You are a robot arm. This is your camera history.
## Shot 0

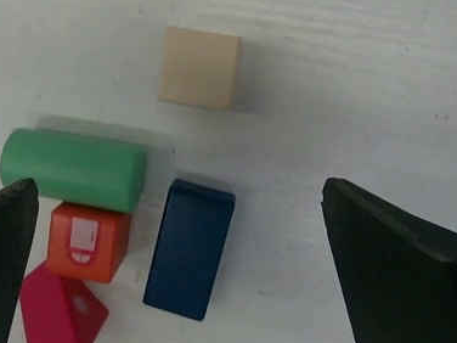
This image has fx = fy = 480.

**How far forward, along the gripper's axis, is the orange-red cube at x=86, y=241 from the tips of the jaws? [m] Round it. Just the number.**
0.01

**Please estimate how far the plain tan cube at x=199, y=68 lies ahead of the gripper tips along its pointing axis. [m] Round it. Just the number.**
0.06

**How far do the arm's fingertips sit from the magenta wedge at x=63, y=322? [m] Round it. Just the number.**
0.11

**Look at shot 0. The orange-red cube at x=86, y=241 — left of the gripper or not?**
Yes.

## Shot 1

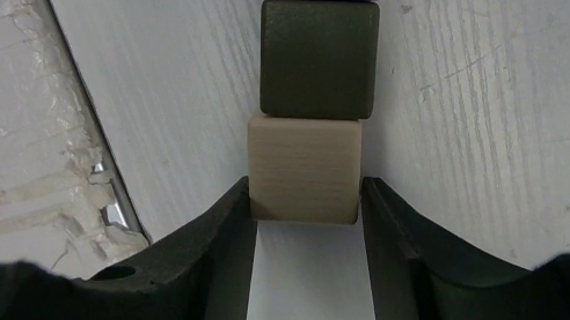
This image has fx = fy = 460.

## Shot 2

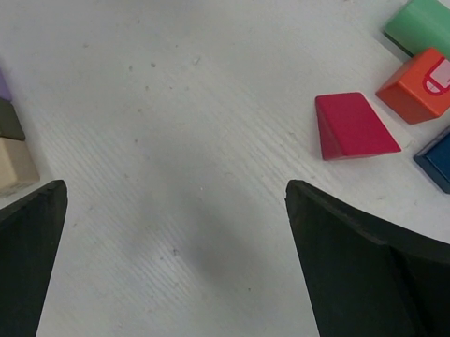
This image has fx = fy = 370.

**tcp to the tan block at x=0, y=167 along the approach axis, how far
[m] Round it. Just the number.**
0.04

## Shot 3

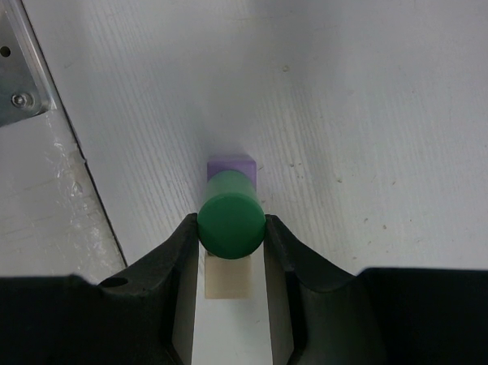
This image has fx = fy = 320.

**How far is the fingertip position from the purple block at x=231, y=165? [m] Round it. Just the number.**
0.05

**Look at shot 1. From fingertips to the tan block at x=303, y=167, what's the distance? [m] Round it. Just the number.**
0.03

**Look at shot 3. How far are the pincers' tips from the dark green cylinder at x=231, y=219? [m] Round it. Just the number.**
0.02

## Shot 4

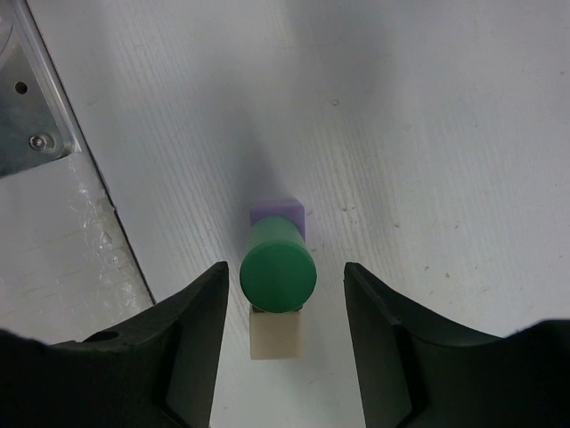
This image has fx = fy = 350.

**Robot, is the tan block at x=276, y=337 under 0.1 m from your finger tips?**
Yes.

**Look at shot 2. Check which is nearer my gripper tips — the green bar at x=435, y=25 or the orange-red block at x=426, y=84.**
orange-red block

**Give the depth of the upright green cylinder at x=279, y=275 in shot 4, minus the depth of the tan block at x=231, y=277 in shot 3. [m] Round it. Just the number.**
-0.07

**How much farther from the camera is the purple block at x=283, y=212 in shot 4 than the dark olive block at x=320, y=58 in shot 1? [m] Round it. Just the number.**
0.08

